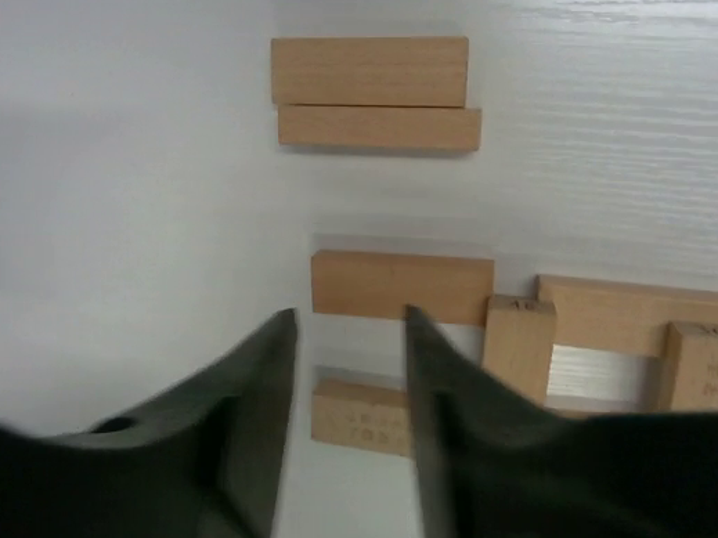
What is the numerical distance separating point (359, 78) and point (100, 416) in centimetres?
22.7

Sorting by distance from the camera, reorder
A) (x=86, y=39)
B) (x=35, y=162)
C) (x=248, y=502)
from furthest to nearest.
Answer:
1. (x=35, y=162)
2. (x=86, y=39)
3. (x=248, y=502)

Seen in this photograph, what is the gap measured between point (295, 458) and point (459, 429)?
0.222 meters

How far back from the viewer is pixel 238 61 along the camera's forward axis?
8.91 inches

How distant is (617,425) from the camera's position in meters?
0.033

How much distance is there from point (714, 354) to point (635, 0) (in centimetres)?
12.7

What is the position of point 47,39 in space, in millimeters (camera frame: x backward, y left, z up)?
(-244, 141, 104)

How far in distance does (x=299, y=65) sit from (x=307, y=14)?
25 millimetres

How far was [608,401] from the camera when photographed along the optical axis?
0.229 metres

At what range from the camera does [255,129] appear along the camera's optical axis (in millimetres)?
233

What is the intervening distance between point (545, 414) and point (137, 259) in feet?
0.758

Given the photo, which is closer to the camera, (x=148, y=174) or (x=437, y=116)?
(x=437, y=116)

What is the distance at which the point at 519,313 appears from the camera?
0.656 ft

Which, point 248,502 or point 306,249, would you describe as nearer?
point 248,502

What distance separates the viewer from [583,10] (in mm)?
191

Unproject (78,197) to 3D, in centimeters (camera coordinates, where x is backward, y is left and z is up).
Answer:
(-26.3, 13.5, 3.5)

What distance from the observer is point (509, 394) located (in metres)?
0.087

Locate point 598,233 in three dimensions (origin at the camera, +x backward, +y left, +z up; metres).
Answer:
(-0.211, -0.094, 0.014)

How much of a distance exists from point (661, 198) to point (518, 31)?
0.083 m

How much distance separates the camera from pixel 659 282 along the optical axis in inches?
8.29

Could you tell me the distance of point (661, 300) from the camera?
0.653ft

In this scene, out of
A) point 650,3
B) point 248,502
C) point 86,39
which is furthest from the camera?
point 86,39
